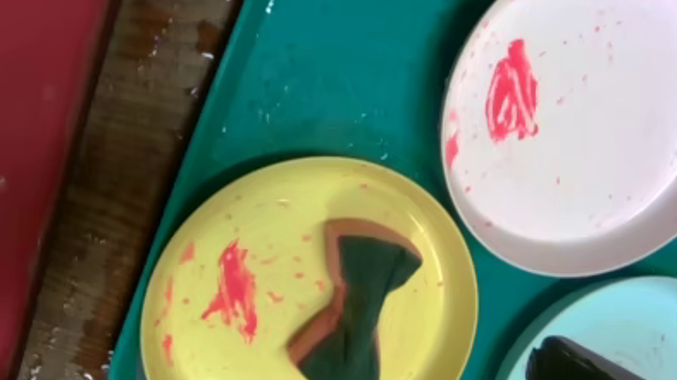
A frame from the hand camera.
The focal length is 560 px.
Operator: How far ahead of the fingertips is the pale plate at column 653, row 322, measured along the gripper's pointing direction (cm)? Roughly is fine. Use a full sentence.
Robot: Counting only the direction the gripper points, the pale plate at column 653, row 322 is ahead of the jaw tips by 21 centimeters.
Operator: How far should you strafe to line up with the pale plate at column 653, row 322 (cm)? Roughly is fine. Use a full sentence.
Robot: The TCP must translate sideways to align with the pale plate at column 653, row 322, by 26 centimeters to the right.
